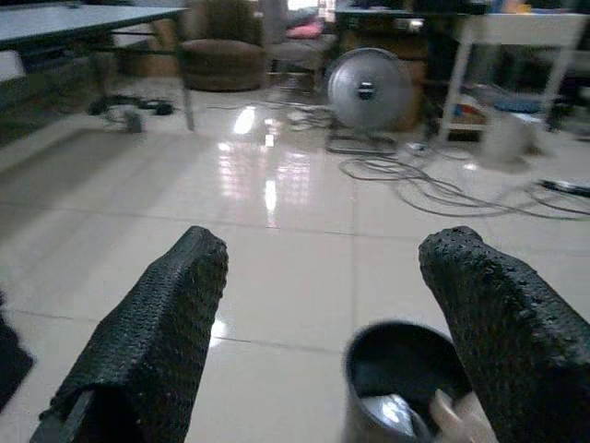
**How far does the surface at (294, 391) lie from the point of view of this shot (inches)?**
34.7 inches

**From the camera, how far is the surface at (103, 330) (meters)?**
0.065 meters

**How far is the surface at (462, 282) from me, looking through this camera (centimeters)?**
8.3 centimeters

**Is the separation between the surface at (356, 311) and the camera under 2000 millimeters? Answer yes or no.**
yes

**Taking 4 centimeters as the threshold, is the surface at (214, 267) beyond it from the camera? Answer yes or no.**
yes

